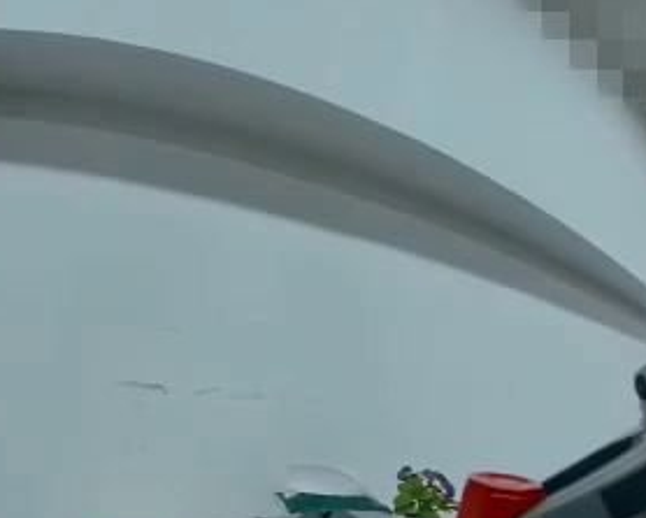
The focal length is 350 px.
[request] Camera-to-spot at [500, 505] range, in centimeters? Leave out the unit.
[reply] 14.9
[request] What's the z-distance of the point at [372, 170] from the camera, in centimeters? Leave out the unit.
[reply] 76.7
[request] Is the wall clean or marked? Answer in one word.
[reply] Marked
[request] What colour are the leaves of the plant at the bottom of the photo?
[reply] The leaves are green.
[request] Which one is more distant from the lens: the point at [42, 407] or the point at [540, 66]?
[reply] point at [540, 66]
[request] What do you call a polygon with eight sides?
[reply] An octagon
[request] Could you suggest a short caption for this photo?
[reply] Tabletop objects below a pale wall
